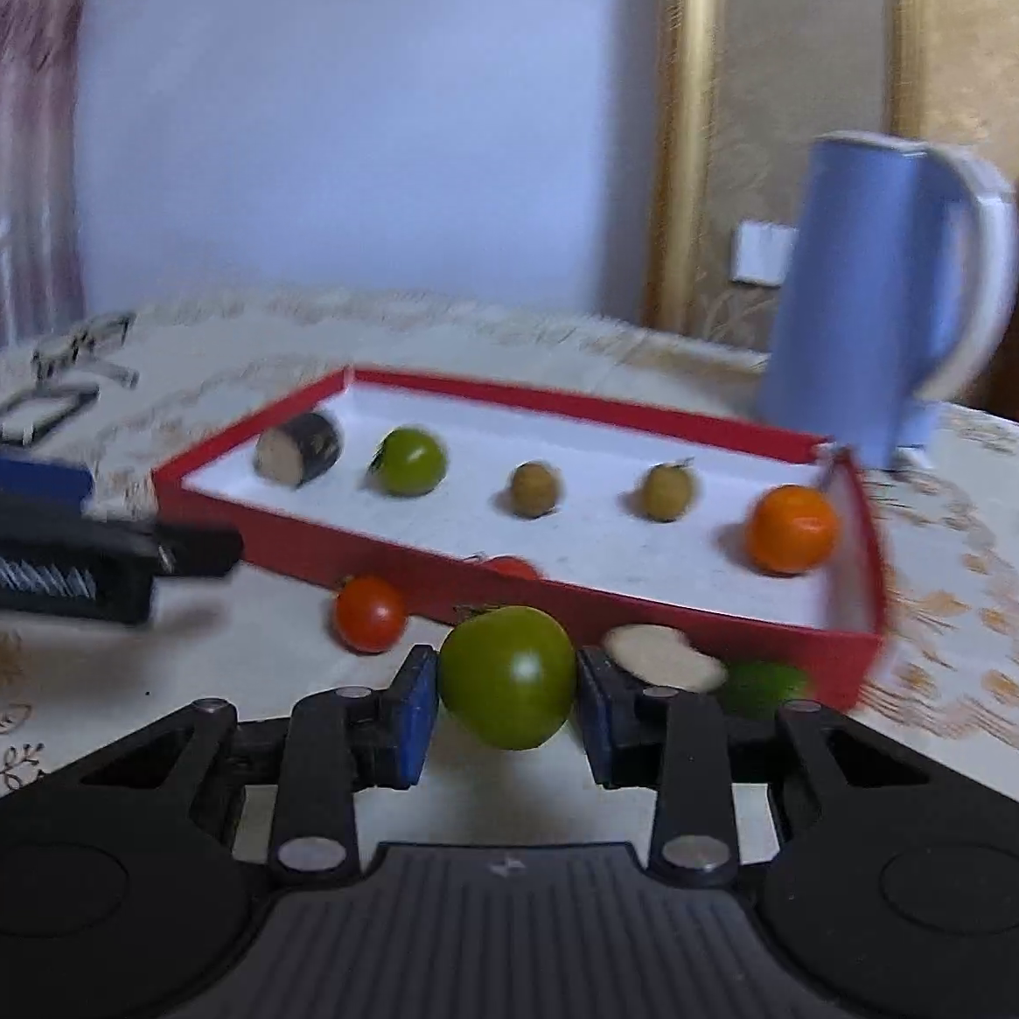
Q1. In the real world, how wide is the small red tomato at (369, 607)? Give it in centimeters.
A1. 3

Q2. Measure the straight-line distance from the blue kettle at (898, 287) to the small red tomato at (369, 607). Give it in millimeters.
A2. 384

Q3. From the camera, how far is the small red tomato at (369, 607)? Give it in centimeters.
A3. 22

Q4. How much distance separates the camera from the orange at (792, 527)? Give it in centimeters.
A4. 27

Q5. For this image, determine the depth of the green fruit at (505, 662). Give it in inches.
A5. 5

